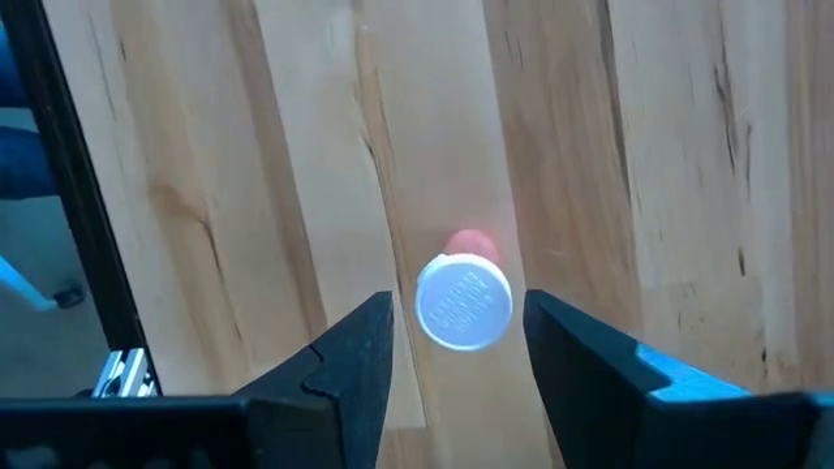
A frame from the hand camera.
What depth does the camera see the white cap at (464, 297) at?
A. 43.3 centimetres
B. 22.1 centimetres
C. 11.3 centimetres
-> C
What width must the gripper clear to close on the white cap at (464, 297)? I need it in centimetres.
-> 2.6 centimetres
